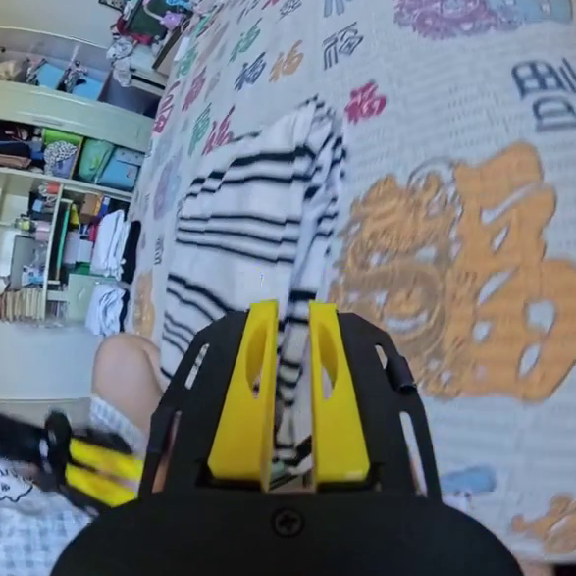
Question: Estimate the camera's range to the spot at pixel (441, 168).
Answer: 183 millimetres

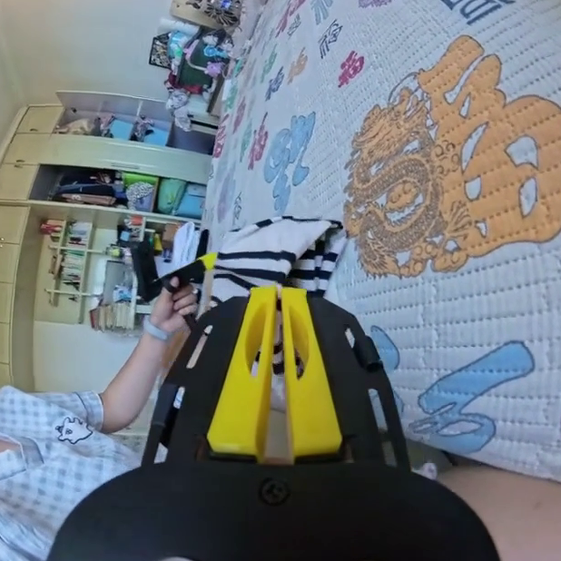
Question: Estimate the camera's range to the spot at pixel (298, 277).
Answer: 276 millimetres

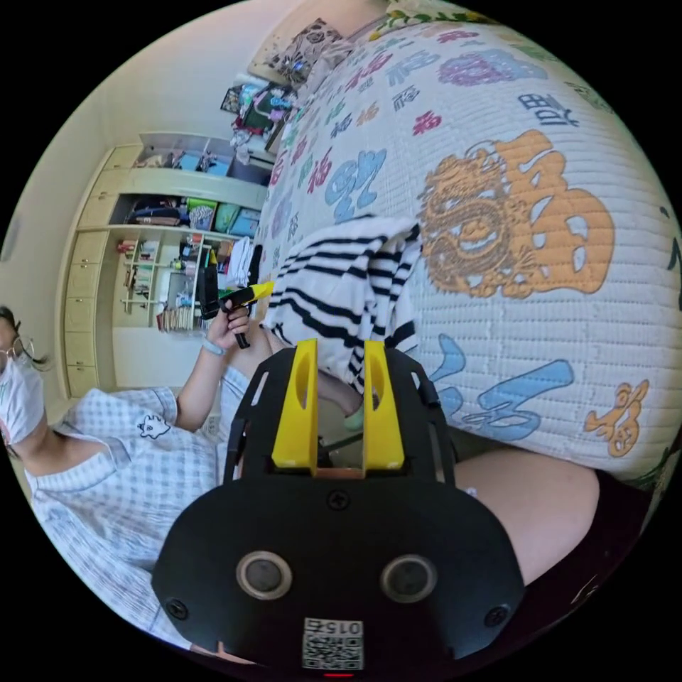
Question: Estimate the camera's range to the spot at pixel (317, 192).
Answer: 392 millimetres

